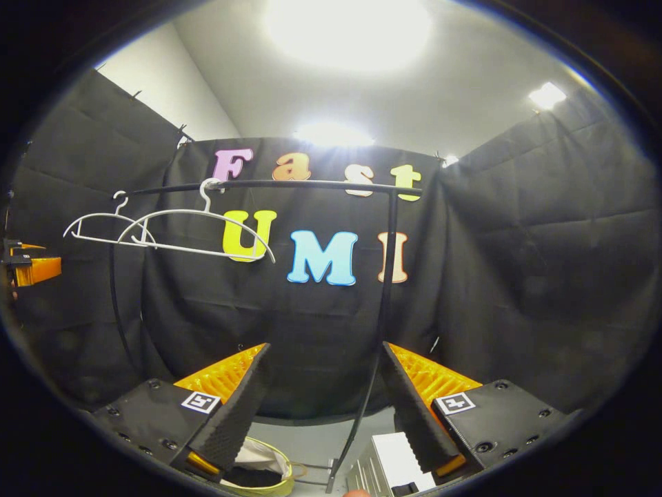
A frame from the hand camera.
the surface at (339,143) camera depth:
1265 mm.
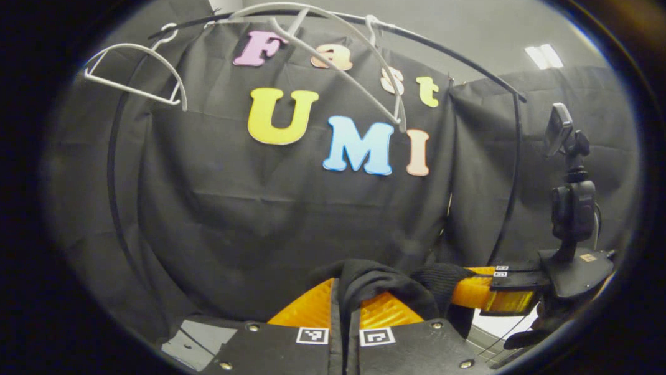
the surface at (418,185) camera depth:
955 mm.
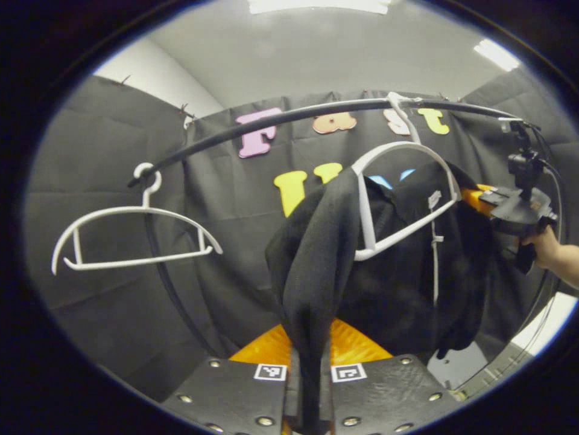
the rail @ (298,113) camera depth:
230 mm.
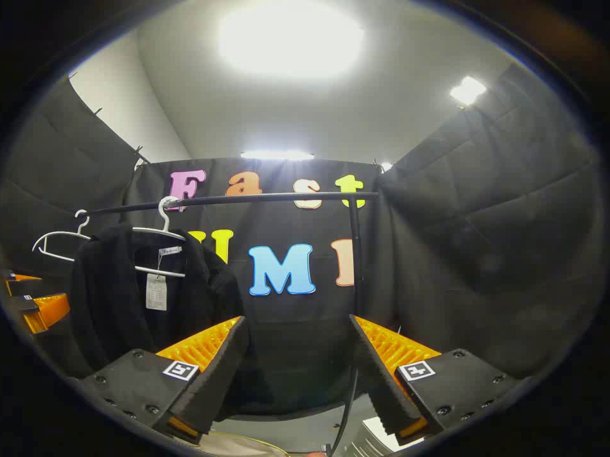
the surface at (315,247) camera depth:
1094 mm.
